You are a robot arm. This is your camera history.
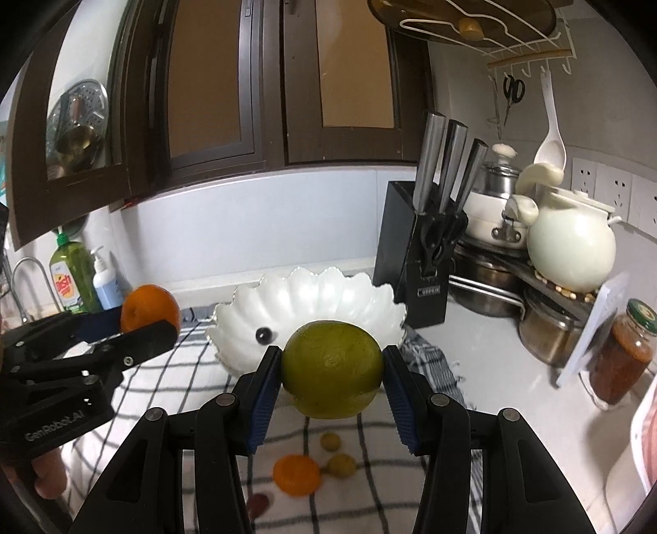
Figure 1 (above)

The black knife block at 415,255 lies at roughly 36.2cm from the camera.
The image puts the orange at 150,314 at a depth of 12.1cm.
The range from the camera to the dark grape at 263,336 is 37.5cm.
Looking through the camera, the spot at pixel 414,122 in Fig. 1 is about 49.1cm away.
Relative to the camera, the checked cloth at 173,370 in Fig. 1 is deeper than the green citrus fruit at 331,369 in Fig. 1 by 23.3cm.
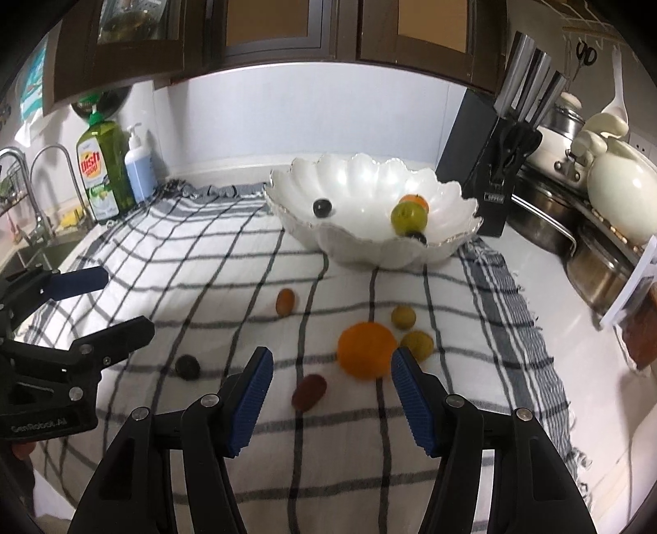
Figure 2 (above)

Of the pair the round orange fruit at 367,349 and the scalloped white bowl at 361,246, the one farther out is the scalloped white bowl.
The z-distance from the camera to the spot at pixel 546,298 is 26.1cm.
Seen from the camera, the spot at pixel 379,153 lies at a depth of 45.7cm.
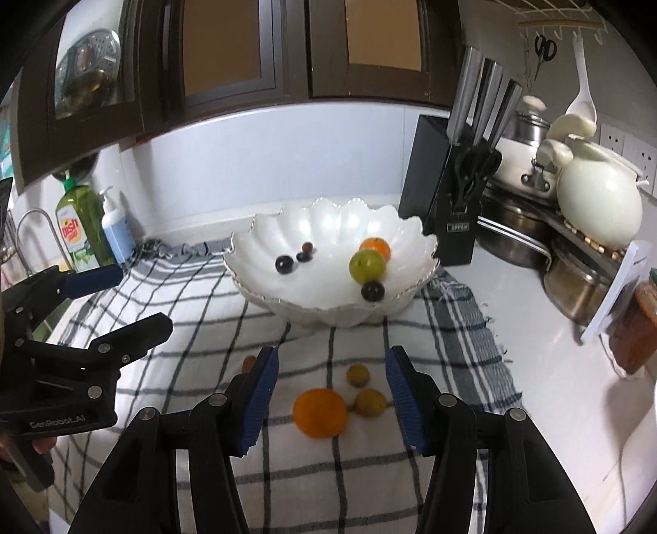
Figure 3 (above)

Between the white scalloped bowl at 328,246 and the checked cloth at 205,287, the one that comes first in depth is the checked cloth.
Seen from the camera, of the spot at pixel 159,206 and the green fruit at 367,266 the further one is the spot at pixel 159,206.
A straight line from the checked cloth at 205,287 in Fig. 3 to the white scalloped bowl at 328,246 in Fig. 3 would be 21.7cm long.
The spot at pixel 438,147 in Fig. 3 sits 28.4cm from the camera.
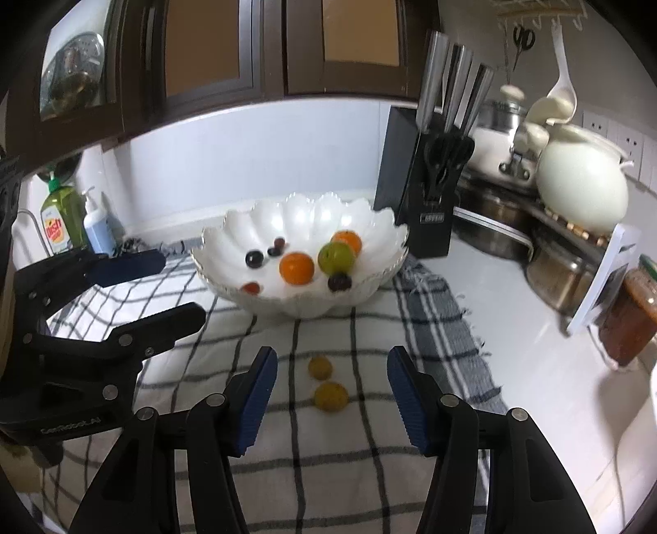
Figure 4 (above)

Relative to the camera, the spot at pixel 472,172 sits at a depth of 36.8cm.
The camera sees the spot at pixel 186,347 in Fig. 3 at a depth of 27.0cm.
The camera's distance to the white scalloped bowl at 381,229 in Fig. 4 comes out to 36.6cm.
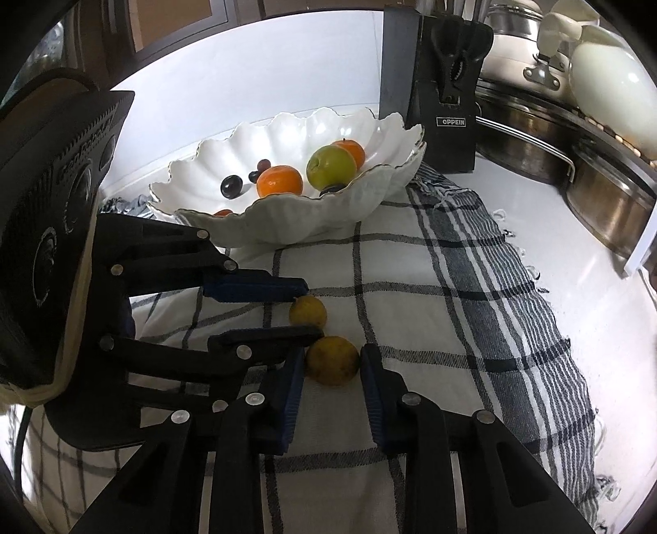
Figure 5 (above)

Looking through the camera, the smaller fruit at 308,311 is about 14.4cm away.
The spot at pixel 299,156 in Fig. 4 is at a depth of 43.9cm.
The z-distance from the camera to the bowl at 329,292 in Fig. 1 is 46.7cm.
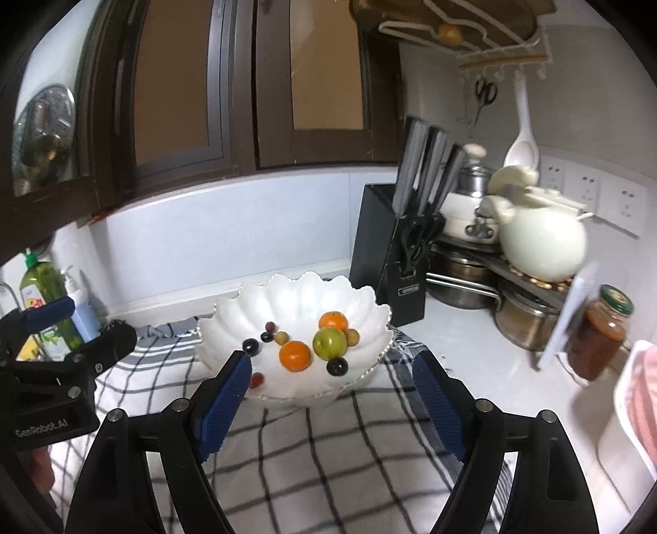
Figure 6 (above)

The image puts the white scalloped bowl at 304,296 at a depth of 46.8cm.
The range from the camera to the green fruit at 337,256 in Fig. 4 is 31.1cm.
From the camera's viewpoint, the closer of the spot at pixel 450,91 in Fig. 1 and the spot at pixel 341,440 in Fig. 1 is the spot at pixel 341,440 in Fig. 1.
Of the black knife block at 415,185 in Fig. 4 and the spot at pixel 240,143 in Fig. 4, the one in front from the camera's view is the black knife block at 415,185 in Fig. 4.
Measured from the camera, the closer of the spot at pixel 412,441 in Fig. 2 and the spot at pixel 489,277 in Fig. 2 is the spot at pixel 412,441 in Fig. 2.
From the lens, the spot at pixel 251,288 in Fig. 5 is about 13.2cm away.
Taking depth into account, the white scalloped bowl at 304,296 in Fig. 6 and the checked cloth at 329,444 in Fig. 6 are 27.7cm apart.
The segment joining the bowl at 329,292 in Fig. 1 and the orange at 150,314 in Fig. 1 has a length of 36.0cm.
